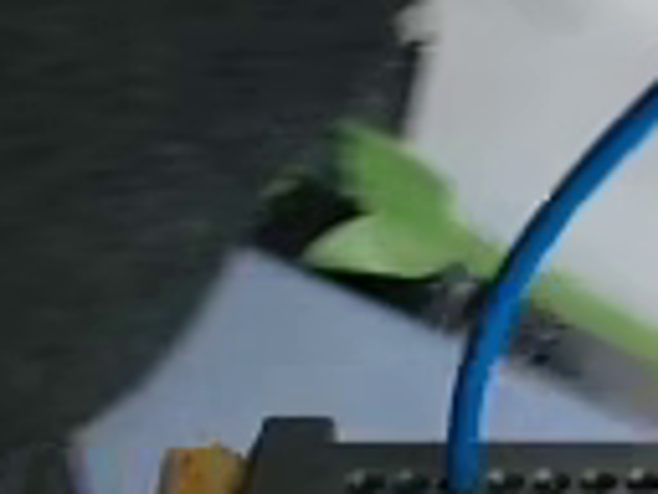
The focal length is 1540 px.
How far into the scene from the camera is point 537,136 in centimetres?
63.2

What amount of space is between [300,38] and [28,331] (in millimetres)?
173

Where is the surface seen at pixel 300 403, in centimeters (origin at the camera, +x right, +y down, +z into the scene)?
(-1.4, 7.8, 77.6)

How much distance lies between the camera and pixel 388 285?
2.432 ft

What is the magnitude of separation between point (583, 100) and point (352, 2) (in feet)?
0.351

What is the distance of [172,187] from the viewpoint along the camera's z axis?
568mm

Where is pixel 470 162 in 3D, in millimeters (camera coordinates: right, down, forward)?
(62, -37, 676)

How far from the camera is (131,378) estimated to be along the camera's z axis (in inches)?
21.68

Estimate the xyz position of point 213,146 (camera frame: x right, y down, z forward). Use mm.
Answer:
(-43, -38, 589)

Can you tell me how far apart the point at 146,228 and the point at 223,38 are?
86 mm

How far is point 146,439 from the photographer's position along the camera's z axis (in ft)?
2.928

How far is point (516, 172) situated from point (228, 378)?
0.222m

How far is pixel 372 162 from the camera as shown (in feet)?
2.383

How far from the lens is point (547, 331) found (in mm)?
700

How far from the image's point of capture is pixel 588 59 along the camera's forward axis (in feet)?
1.909

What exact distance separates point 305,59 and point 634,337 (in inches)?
7.22

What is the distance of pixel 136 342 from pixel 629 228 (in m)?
0.203

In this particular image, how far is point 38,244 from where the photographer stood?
52.2 centimetres
